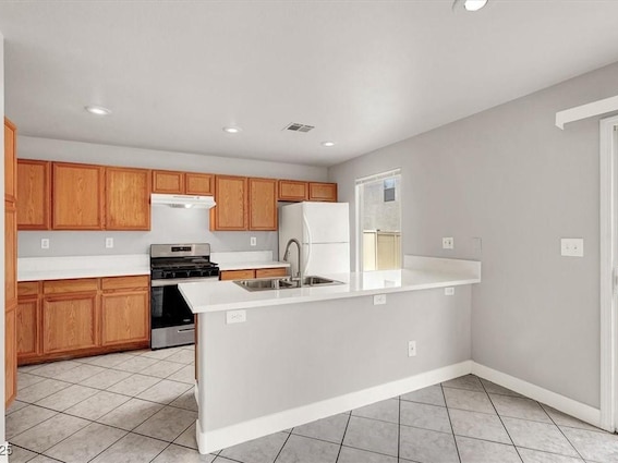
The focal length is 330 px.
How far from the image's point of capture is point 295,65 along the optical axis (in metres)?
2.18

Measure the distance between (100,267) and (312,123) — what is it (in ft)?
9.96

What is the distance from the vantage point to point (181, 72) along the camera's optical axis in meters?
2.23

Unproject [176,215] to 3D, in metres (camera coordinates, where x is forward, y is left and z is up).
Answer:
(4.40, 1.79, 0.22)

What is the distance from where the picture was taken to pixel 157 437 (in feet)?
6.87

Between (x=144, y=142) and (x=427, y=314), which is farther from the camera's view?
(x=144, y=142)

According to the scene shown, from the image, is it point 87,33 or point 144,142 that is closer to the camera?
point 87,33

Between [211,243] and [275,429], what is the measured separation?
2.94m

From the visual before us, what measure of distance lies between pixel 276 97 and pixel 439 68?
47.9 inches

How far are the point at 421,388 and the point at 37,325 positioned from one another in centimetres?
367

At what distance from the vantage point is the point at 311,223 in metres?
4.40

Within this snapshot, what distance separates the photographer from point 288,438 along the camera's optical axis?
2102 mm

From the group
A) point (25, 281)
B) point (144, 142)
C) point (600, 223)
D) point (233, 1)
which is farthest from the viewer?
point (144, 142)

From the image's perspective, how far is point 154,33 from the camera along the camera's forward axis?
70.5 inches

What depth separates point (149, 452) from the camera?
6.37 ft

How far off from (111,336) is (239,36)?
330cm

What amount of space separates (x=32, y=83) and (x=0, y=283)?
152 cm

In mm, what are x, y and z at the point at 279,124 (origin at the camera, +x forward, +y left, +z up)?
(3329, 300, 1073)

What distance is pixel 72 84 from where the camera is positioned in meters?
2.38

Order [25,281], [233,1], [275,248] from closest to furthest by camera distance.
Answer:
1. [233,1]
2. [25,281]
3. [275,248]

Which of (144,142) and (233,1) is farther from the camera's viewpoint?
(144,142)

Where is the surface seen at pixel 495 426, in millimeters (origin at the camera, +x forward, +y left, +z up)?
(2248, -1237, -1299)

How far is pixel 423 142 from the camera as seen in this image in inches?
144
